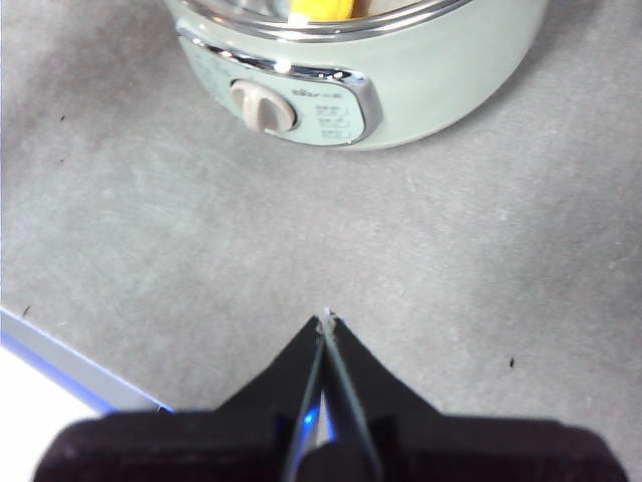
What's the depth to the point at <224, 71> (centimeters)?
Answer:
24.4
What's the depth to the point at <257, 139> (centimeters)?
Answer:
35.0
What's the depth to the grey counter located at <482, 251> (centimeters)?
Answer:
30.3
